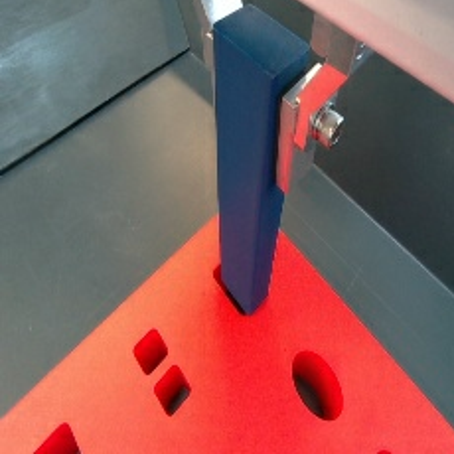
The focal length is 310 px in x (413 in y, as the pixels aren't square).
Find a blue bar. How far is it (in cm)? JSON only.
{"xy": [257, 60], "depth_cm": 10.9}
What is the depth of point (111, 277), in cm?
28.1
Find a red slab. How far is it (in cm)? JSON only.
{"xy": [180, 328], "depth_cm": 21.4}
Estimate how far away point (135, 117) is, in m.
0.372
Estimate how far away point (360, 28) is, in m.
0.071
